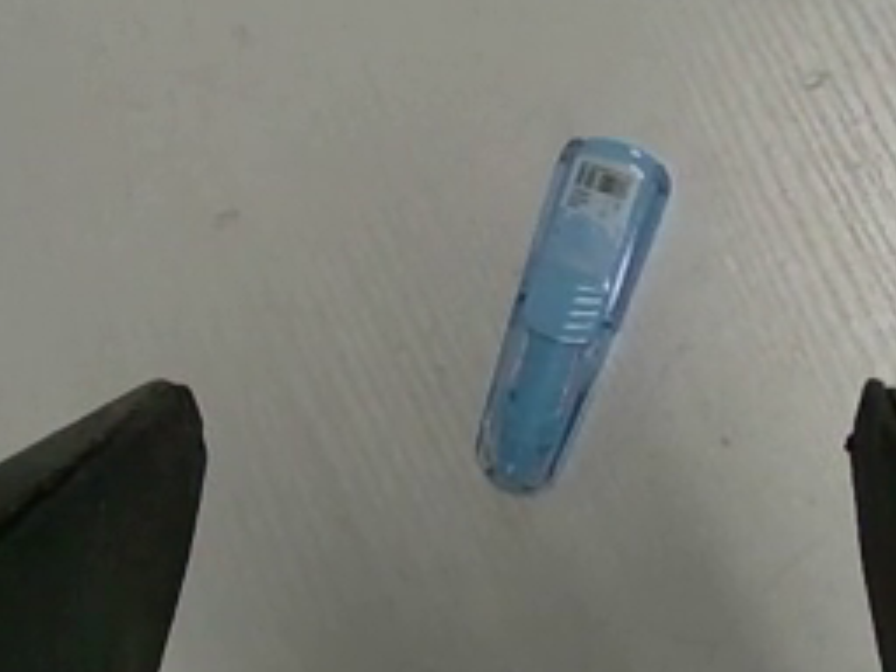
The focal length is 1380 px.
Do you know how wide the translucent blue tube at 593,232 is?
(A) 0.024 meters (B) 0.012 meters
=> A
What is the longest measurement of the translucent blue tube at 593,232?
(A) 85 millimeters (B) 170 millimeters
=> A
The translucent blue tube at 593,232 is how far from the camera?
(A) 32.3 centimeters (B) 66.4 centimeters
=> A
